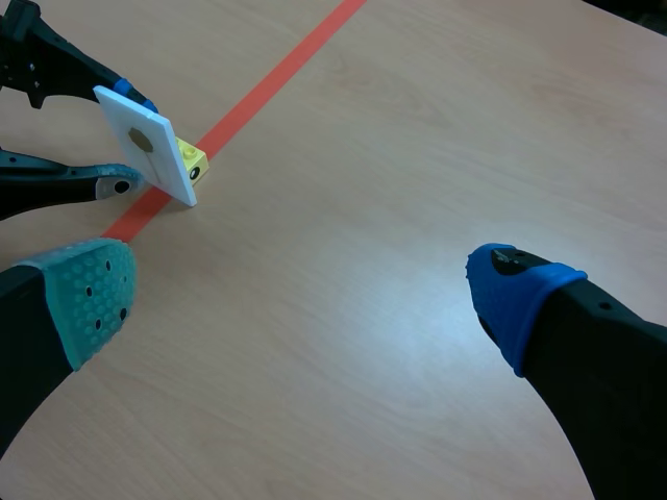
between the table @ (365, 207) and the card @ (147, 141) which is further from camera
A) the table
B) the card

A

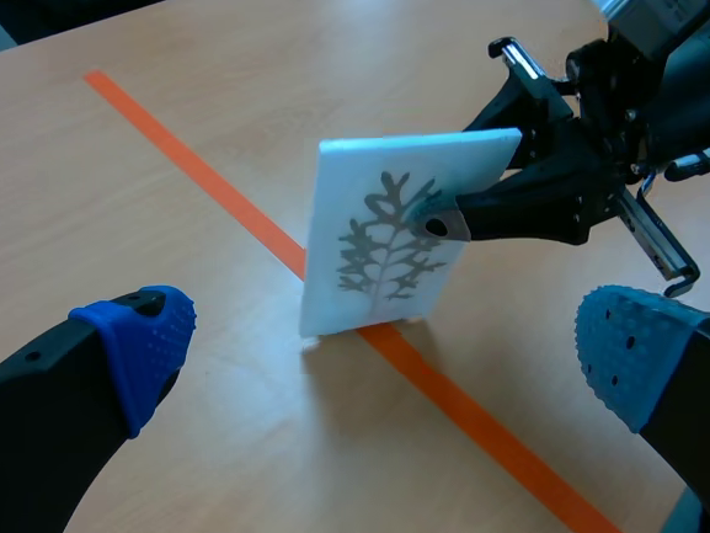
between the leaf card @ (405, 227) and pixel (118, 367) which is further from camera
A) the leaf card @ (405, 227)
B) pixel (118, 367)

A

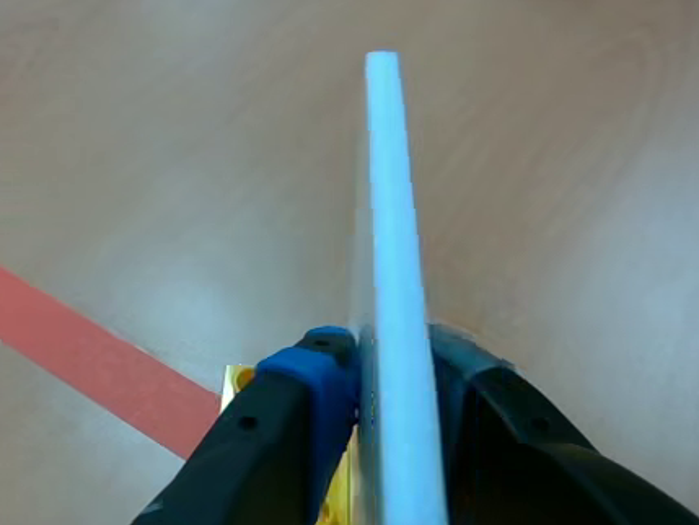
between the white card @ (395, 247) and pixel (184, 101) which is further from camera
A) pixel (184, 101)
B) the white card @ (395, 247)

A

